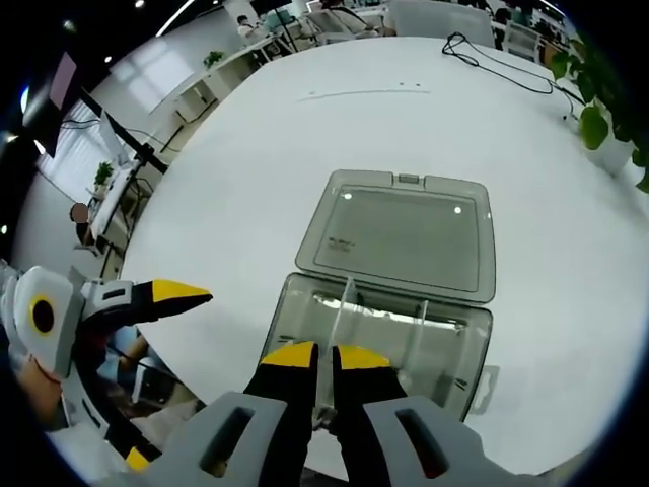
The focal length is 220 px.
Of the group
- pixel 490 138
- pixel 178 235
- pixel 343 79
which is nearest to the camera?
pixel 490 138

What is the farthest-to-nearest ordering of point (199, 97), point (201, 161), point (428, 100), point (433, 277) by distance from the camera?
point (199, 97)
point (201, 161)
point (428, 100)
point (433, 277)

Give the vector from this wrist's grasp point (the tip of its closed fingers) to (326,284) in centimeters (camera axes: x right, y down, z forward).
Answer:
(-0.3, -3.3, 4.6)

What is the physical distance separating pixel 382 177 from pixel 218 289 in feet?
0.773

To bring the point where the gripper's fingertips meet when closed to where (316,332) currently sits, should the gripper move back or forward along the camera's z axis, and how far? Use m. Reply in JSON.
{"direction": "forward", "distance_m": 0.062}

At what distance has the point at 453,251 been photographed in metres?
0.156

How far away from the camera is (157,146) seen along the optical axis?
3026 mm

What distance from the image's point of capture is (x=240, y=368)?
0.196 meters

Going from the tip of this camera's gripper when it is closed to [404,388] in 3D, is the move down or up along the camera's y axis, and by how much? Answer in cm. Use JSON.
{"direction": "down", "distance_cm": 5.4}

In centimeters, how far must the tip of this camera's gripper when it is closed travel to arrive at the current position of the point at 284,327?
5.7

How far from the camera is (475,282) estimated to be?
0.134 metres

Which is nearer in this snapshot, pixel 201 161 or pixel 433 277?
pixel 433 277

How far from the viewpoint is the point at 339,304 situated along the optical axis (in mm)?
192

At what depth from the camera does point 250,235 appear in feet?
0.869

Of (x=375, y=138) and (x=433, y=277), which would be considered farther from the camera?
(x=375, y=138)

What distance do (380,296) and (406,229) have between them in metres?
0.063

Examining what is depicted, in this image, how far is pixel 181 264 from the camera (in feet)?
0.981

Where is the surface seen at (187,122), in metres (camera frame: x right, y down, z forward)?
(-3.076, -2.820, 3.435)

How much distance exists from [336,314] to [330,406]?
0.287ft

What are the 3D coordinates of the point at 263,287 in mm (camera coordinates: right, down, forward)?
(-68, 43, 228)

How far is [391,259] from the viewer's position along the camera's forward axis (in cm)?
16.9

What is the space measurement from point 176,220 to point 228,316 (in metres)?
0.266

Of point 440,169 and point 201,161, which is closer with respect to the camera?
point 440,169

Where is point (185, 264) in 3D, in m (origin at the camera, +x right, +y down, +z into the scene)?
(-0.227, 0.025, 0.295)

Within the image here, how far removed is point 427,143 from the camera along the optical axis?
0.235m

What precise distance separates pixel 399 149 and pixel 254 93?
0.576 metres

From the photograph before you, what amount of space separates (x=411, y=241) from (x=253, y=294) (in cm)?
17.4
